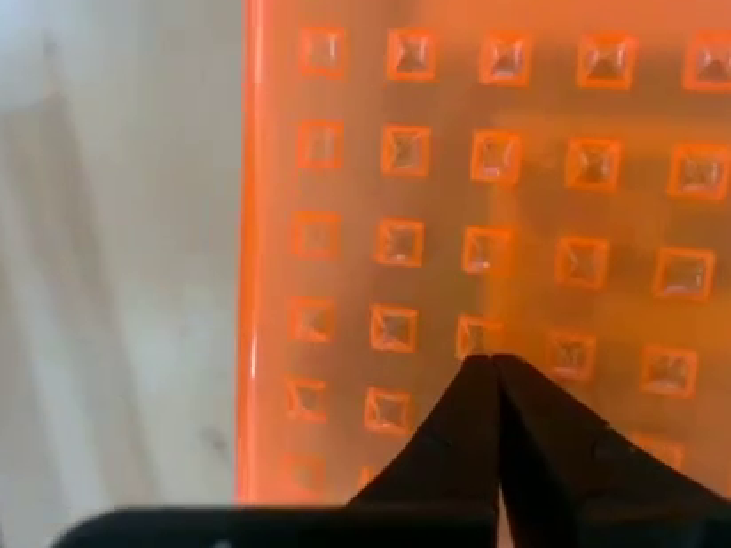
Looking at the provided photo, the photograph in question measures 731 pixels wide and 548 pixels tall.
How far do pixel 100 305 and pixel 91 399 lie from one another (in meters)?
0.032

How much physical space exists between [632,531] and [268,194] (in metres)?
0.119

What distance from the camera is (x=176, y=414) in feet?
0.601

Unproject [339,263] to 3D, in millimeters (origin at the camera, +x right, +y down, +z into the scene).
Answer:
(-6, -2, 144)

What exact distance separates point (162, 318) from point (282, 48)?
86 mm

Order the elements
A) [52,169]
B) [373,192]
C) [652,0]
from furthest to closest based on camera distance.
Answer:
[52,169] > [373,192] > [652,0]

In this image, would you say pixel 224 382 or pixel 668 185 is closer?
pixel 668 185

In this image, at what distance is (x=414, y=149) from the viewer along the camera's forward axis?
13.2cm

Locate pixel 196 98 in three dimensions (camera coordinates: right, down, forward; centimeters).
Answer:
(-4.4, -4.6, 16.2)

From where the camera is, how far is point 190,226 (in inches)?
6.67

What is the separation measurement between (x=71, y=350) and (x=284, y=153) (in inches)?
4.01

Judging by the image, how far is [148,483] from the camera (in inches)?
7.57

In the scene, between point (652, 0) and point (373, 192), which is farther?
point (373, 192)

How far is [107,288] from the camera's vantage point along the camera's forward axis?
18.4cm

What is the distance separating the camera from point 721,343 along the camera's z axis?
0.115m

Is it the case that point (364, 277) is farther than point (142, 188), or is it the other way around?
point (142, 188)

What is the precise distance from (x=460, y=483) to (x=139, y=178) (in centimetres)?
14.1

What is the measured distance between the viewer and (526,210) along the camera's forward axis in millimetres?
125

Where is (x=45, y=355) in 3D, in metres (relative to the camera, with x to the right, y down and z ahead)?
(-0.101, 0.026, 0.198)

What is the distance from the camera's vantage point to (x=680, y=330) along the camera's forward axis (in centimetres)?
11.7

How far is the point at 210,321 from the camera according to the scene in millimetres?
173

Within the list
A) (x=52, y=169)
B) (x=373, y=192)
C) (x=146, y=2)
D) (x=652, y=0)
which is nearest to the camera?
(x=652, y=0)

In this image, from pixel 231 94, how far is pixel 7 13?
0.073 meters
